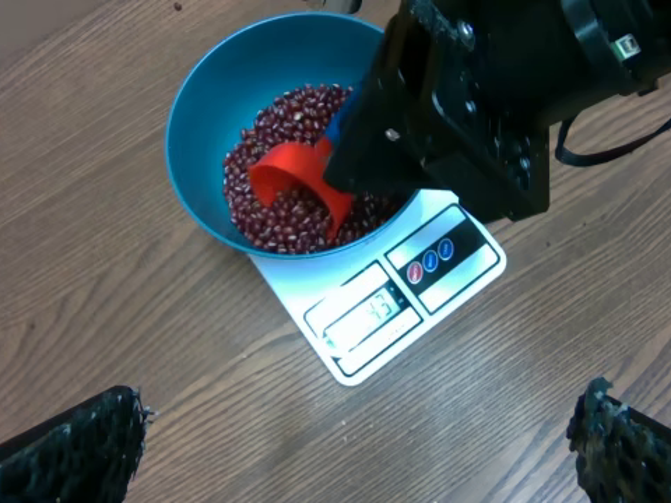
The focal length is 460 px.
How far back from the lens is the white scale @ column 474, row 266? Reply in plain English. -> It's roughly 32.7 cm from the lens.
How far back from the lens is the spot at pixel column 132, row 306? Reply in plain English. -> It's roughly 36.9 cm from the lens.
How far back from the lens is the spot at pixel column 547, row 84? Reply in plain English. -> It's roughly 14.0 cm from the lens.
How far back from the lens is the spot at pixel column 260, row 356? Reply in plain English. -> It's roughly 34.4 cm from the lens.
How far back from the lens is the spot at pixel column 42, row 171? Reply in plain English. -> It's roughly 41.6 cm from the lens.
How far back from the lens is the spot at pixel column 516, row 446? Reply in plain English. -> It's roughly 30.5 cm from the lens.
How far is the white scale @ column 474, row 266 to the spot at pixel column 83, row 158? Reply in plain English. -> Close to 34.9 cm.
